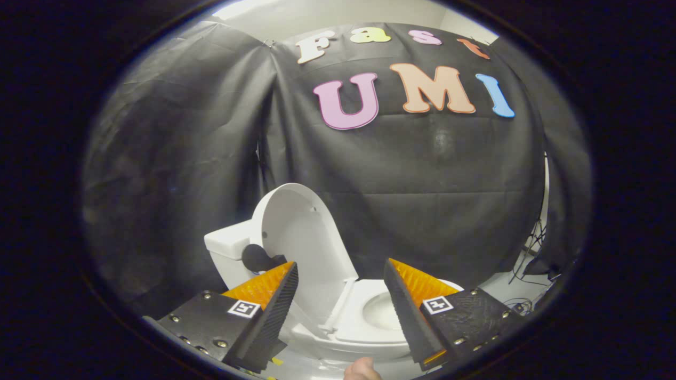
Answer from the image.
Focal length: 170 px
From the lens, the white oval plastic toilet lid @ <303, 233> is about 0.416 meters away.
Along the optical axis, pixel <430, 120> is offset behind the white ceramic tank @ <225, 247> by 0.359 meters.
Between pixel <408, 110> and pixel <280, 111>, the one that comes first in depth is pixel <408, 110>.
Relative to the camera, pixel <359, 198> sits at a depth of 0.744 meters.
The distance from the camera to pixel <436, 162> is 0.610 meters.
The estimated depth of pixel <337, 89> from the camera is 0.706 meters.
